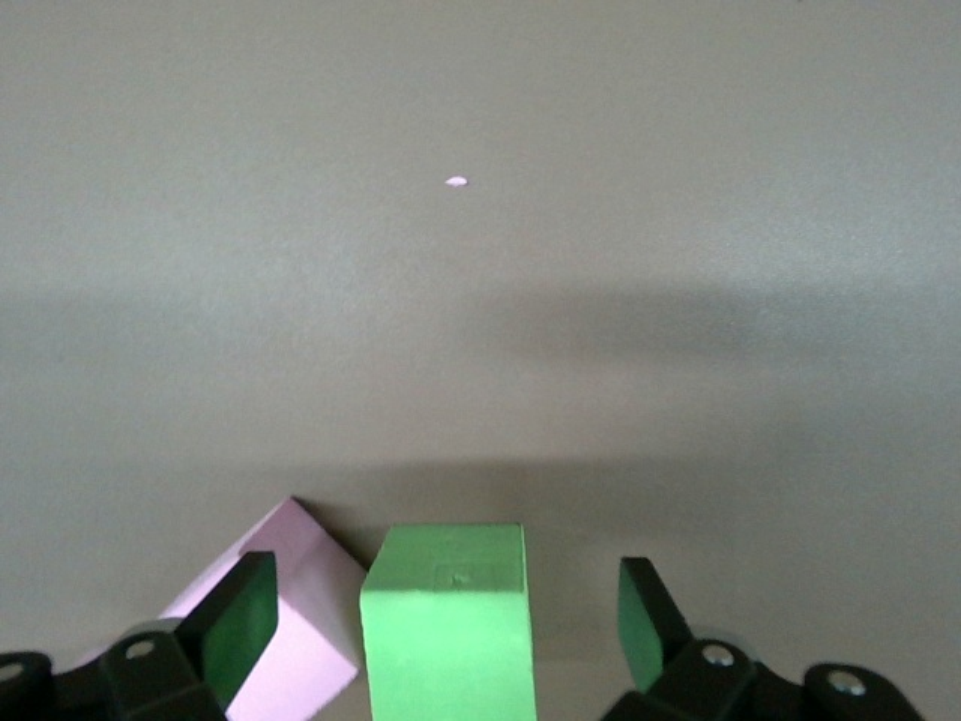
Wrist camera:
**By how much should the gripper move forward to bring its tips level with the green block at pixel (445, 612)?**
38 millimetres

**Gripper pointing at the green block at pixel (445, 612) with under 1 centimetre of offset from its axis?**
no

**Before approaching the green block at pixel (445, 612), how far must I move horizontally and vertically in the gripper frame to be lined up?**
left by 4 millimetres; down by 28 millimetres

